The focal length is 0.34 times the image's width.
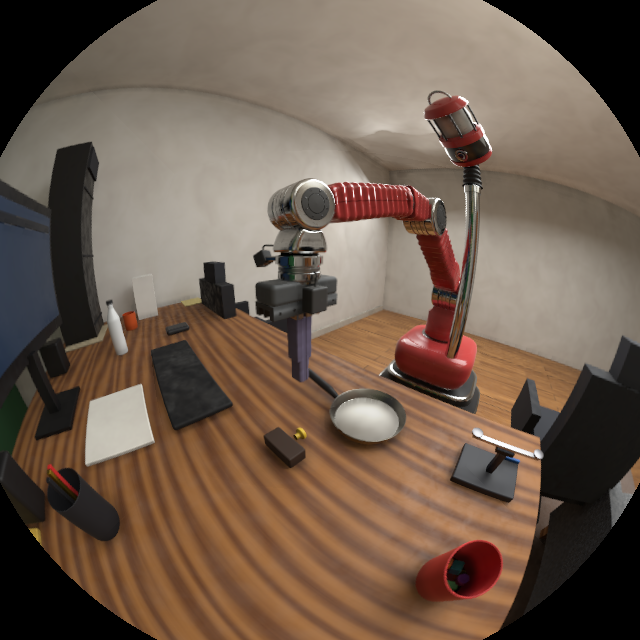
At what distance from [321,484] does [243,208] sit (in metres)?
1.997

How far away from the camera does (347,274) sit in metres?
3.018

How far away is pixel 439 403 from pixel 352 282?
2748 mm

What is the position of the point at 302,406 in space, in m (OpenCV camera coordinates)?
(-0.046, 0.229, 0.541)

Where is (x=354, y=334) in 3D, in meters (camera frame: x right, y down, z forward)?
(0.471, 0.198, 2.921)

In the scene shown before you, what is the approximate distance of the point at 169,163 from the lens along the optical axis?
1.061 meters

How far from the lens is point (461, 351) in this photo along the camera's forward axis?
69.2cm

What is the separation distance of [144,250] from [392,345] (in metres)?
2.768

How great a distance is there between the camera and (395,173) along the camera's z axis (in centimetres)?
313.6

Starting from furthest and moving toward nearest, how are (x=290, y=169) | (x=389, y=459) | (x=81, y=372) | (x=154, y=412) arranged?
(x=290, y=169) > (x=81, y=372) > (x=154, y=412) > (x=389, y=459)

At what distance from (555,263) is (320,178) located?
354.8 centimetres

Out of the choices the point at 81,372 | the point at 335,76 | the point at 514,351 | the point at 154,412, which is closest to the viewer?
the point at 154,412

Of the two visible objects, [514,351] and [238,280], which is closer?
[238,280]

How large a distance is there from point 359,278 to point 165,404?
312.0 centimetres

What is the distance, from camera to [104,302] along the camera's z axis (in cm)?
101.3

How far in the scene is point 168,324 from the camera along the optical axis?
1.042 m

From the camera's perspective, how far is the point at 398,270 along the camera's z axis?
12.068ft

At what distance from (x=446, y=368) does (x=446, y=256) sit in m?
0.375

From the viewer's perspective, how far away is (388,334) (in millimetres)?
2938

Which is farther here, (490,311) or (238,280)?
(490,311)

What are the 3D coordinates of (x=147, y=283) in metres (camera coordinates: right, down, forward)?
(-1.125, -0.238, 1.083)

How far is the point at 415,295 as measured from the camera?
3564mm

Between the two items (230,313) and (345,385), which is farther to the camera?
(230,313)
